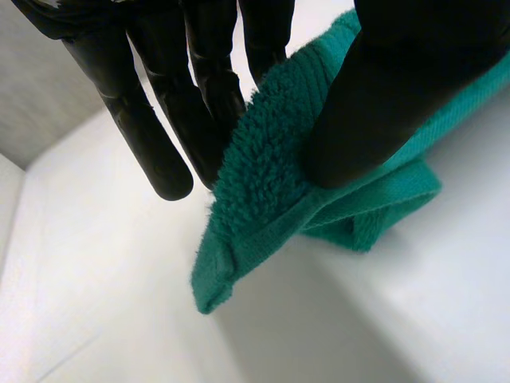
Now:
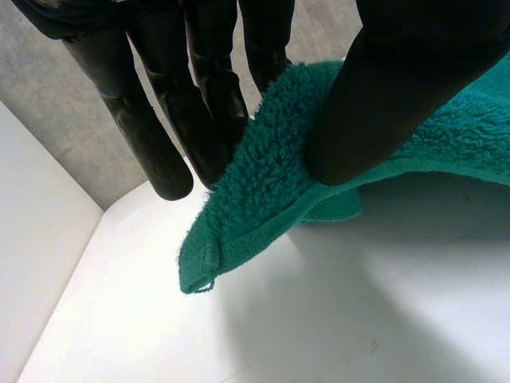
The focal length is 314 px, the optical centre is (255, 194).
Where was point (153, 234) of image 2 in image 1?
[91, 186]
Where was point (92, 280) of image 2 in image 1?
[38, 234]
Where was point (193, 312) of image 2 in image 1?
[145, 239]
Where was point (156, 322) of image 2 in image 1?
[115, 252]
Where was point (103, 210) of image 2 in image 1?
[24, 169]
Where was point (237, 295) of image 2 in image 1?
[178, 221]
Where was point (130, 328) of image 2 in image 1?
[92, 261]
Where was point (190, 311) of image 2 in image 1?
[143, 239]
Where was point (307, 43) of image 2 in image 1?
out of view
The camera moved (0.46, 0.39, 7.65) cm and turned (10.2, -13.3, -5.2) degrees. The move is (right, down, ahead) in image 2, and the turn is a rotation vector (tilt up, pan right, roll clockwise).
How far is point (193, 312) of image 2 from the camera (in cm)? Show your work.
In image 1: (145, 239)
Lens distortion: small
Without the rotation = (145, 239) rotated by (-10.2, 13.3, 5.2) degrees = (213, 287)
Parallax in y = 287 - 312 = -25 px
Pixels from centre = 287 - 194 = 93 px
Depth = (focal length · move down - pixels from centre · move ahead) / parallax = (314 · 0.39 - 93 · 7.65) / (-25) = (122.46 - 711.45) / (-25) = -588.99 / (-25) = 23.6 cm
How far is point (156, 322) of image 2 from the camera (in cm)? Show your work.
In image 1: (115, 252)
Lens distortion: small
Without the rotation = (115, 252) rotated by (-10.2, 13.3, 5.2) degrees = (184, 296)
Parallax in x = 184 - 156 = 28 px
Pixels from centre = 184 - 255 = -71 px
Depth = (focal length · move right - pixels from centre · move ahead) / parallax = (314 · 0.46 - (-71) · 7.65) / 28 = (144.44 - (-543.15)) / 28 = 687.59 / 28 = 24.6 cm
